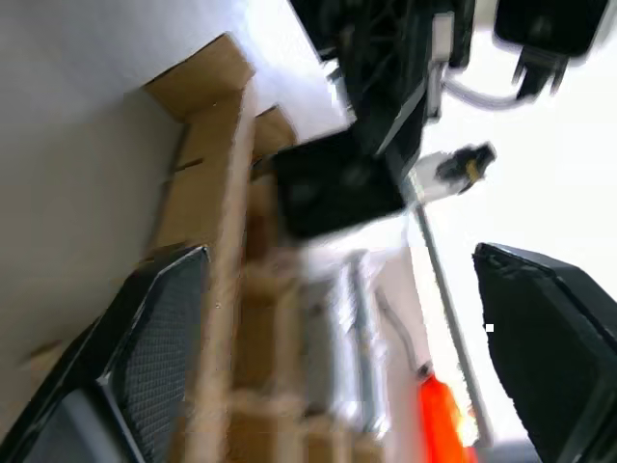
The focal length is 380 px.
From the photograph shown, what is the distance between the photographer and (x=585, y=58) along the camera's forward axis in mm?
152

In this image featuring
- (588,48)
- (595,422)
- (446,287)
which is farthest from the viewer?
(446,287)

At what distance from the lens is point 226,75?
0.18 m

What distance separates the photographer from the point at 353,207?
0.16m

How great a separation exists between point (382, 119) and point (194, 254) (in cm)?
7.8

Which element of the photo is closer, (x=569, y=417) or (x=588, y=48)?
(x=569, y=417)

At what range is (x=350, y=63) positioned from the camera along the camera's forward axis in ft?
0.47

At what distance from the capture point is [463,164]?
2.112ft

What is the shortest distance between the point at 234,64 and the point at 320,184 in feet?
0.24

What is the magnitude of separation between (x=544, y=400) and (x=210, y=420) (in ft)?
0.25

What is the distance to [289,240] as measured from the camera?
161 millimetres

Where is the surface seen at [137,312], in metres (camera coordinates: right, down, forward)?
(-0.028, 0.014, 0.065)

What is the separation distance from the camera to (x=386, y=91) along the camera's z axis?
0.13 metres

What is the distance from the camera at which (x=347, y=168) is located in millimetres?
162

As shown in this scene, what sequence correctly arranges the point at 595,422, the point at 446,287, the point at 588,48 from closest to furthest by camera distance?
the point at 595,422, the point at 588,48, the point at 446,287

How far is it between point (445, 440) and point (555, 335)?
1.434ft

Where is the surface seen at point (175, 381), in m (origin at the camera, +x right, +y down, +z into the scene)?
(-0.026, 0.030, 0.076)

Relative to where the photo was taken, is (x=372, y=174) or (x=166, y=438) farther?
(x=372, y=174)

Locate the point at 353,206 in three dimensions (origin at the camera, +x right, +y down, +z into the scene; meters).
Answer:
(0.020, -0.010, 0.158)

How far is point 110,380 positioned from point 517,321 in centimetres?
7.5

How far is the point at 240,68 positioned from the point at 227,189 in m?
0.07

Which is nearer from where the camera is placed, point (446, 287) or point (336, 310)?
point (336, 310)

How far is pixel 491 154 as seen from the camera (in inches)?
24.87
